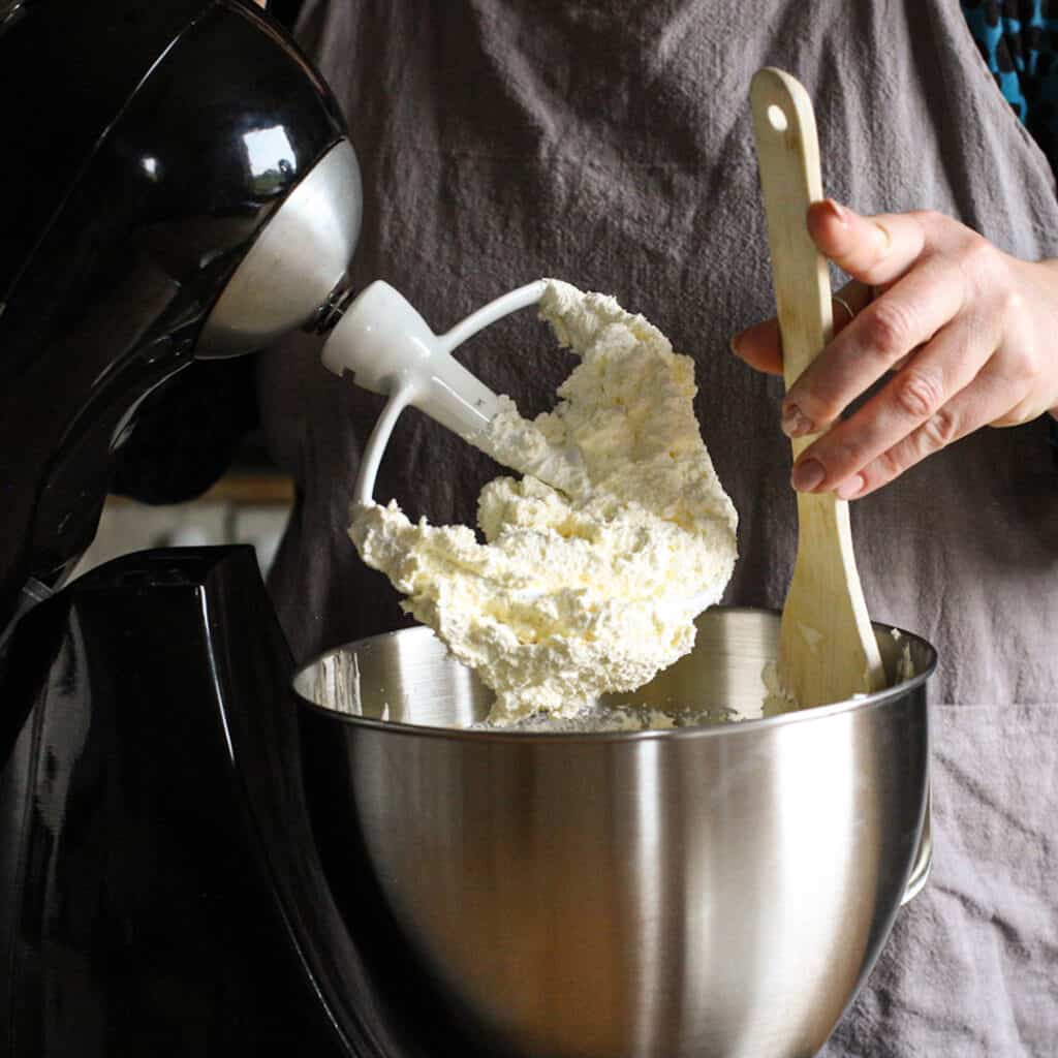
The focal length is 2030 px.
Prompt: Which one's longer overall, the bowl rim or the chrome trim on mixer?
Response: the bowl rim

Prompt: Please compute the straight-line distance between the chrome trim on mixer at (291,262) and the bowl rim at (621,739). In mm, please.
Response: 209 millimeters

